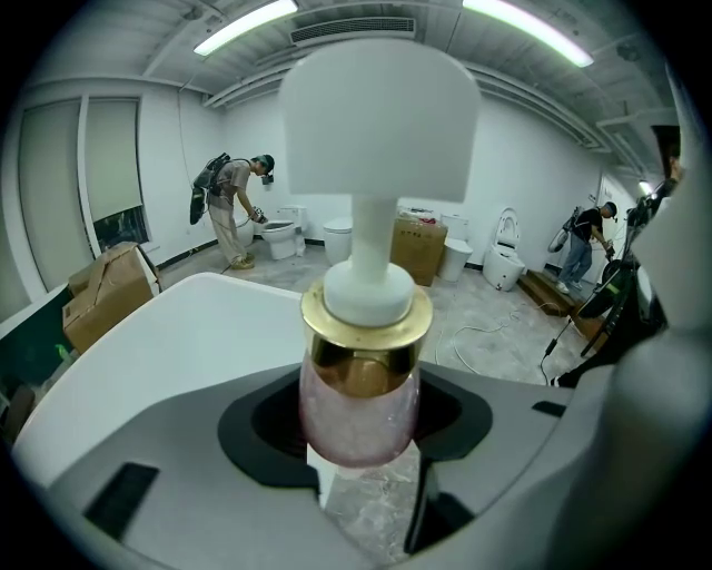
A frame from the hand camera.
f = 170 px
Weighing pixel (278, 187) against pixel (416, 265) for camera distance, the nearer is pixel (416, 265).
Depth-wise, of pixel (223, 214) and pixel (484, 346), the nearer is pixel (484, 346).
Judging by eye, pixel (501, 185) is 161 cm from the camera.
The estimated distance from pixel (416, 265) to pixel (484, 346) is 96 cm.
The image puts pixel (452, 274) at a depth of 181 cm.
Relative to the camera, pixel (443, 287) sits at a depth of 172 cm.
